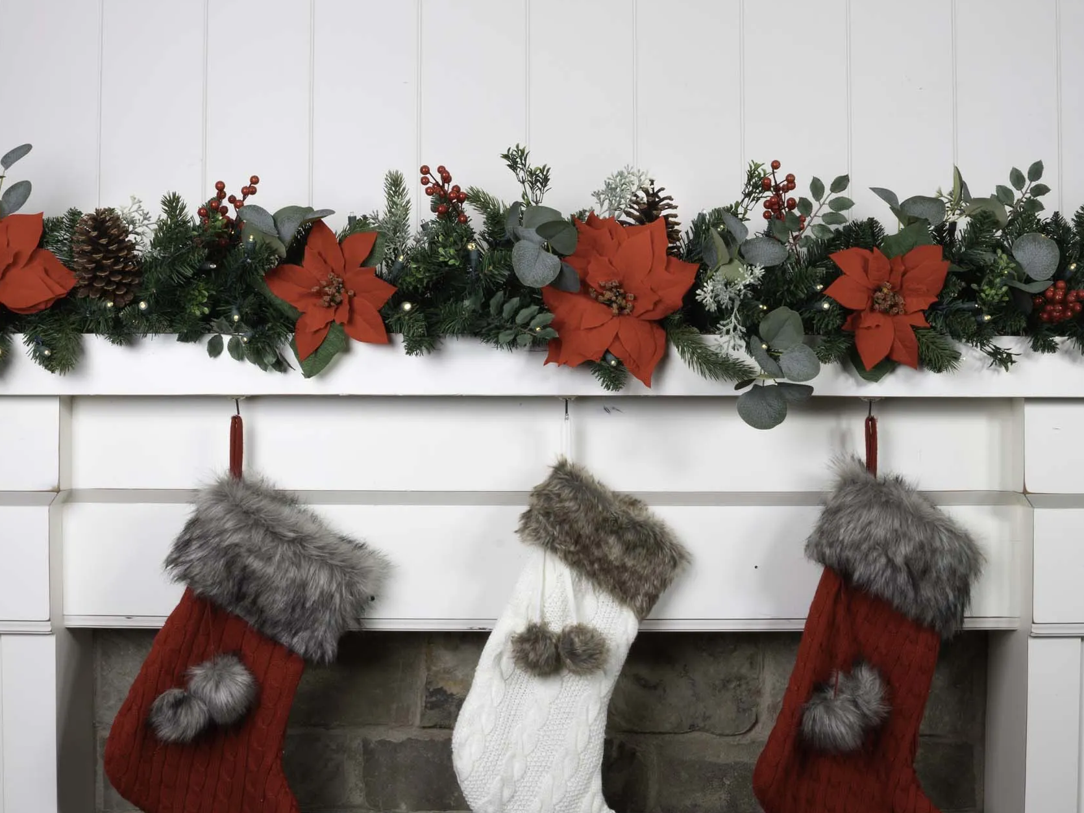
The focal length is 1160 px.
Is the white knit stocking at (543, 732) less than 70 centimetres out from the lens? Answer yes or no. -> No
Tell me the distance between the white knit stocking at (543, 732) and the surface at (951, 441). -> Approximately 597 millimetres
